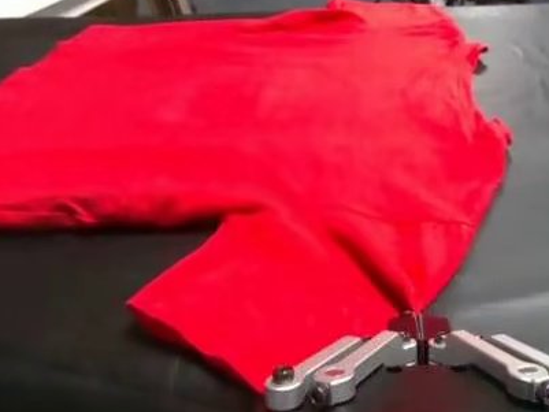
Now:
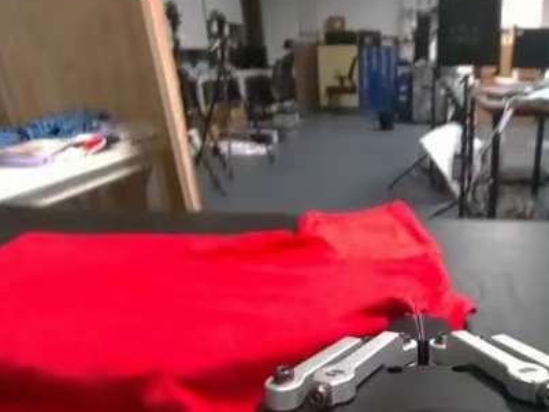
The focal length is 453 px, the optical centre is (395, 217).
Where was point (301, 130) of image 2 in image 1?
out of view
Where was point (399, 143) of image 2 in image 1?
out of view
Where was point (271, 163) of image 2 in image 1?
out of view
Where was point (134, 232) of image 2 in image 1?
[184, 24]
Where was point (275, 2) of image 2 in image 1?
out of view
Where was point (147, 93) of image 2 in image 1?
out of view
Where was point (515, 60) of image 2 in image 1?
out of view
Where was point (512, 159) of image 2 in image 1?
out of view
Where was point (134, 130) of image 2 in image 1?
out of view
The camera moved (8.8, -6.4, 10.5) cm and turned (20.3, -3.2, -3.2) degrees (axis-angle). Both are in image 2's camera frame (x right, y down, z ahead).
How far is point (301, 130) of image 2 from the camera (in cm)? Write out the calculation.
In image 1: out of view, so can't triangulate
Depth by eye: about 585.0 cm
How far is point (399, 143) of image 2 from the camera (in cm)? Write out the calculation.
In image 1: out of view, so can't triangulate
Depth by eye: about 507.7 cm
